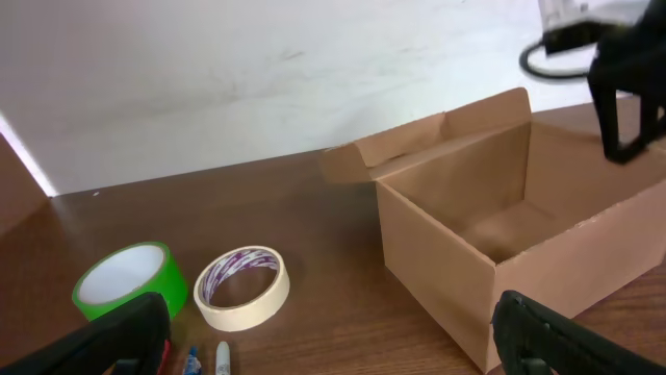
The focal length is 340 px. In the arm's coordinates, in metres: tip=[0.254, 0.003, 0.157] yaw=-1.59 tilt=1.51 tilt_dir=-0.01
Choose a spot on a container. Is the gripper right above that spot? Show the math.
Container: at (500, 240)
Spot straight below the gripper: below the picture
Gap right in the picture ≈ 0.146 m
Gap up in the picture ≈ 0.209 m
Picture right, in the arm's axes = (cos(yaw), sin(yaw)) = (cos(-1.59), sin(-1.59)) = (-0.019, -1.000)
Picture up, in the arm's axes = (-sin(yaw), cos(yaw)) = (1.000, -0.019)
Move = gap right × picture right + gap up × picture up = 0.146 × (-0.019, -1.000) + 0.209 × (1.000, -0.019) = (0.206, -0.150) m
Goal = tip + move = (0.254, 0.003) + (0.206, -0.150) = (0.460, -0.147) m
Length of the move = √(0.206² + (-0.150)²) = 0.255 m
Lined up (within 0.02 m)? 0.255 ≥ 0.02, so no
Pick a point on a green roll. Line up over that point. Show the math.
Green roll: at (125, 281)
Spot straight below the gripper: below the picture
Gap right in the picture ≈ -0.248 m
Gap up in the picture ≈ 0.192 m
Picture right, in the arm's axes = (cos(yaw), sin(yaw)) = (cos(-1.59), sin(-1.59)) = (-0.019, -1.000)
Picture up, in the arm's axes = (-sin(yaw), cos(yaw)) = (1.000, -0.019)
Move = gap right × picture right + gap up × picture up = -0.248 × (-0.019, -1.000) + 0.192 × (1.000, -0.019) = (0.197, 0.244) m
Goal = tip + move = (0.254, 0.003) + (0.197, 0.244) = (0.451, 0.247) m
Length of the move = √(0.197² + 0.244²) = 0.314 m
Lined up already (within 0.02 m)? 0.314 ≥ 0.02, so no
